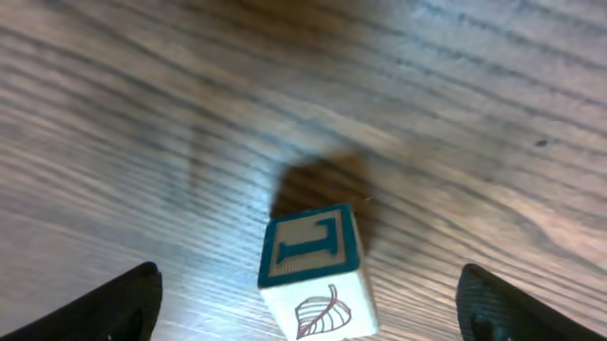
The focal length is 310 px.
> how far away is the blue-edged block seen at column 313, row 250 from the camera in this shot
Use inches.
3.6in.
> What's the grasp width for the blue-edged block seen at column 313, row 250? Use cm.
3.0cm.
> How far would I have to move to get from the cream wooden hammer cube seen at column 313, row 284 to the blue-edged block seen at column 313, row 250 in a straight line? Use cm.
1.1cm.
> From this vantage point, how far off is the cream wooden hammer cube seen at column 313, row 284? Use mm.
84mm.
